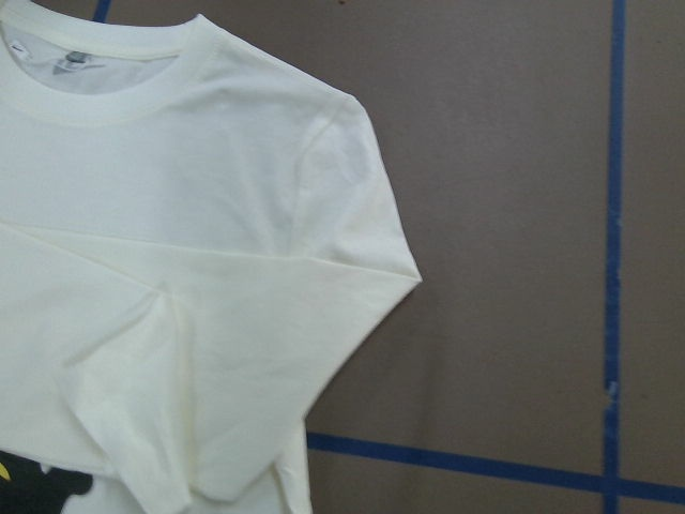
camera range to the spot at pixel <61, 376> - 0.321 metres
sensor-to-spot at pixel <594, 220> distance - 0.347 metres
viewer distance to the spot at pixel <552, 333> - 0.330 metres
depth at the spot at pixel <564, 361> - 0.326 metres
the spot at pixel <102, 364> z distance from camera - 0.324 metres
